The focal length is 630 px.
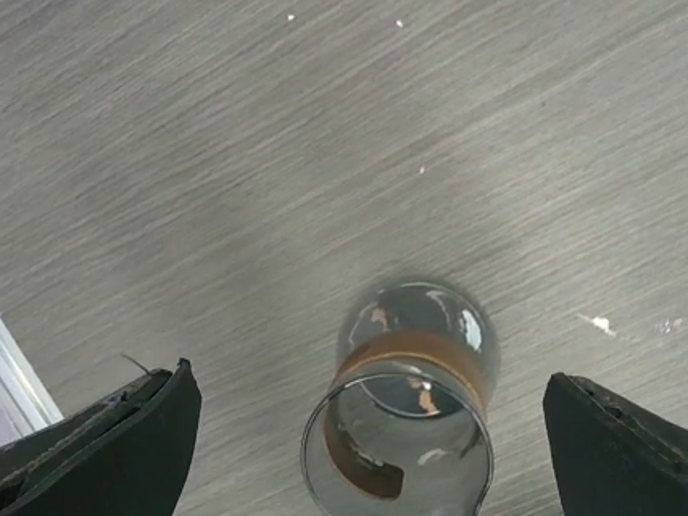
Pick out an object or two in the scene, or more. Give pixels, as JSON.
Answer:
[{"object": "dark glass jar", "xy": [400, 442]}]

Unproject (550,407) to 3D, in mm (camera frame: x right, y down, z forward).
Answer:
(48, 35, 142)

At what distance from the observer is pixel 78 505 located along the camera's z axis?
0.305 ft

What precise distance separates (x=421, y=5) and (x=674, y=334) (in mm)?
215

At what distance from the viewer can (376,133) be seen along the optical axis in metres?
0.335

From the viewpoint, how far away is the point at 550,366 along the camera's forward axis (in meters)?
0.339

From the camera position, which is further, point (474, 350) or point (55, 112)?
point (55, 112)

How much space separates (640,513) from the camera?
0.305 ft

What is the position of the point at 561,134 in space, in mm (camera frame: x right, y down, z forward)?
(110, -62, 318)

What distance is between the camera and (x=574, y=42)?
12.19 inches

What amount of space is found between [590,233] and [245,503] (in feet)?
0.856

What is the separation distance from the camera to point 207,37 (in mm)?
343

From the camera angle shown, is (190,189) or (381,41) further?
(190,189)

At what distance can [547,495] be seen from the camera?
352 mm

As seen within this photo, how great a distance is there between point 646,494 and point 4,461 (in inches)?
3.73

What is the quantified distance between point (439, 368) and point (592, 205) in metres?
0.132

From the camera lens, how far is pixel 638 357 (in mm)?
329
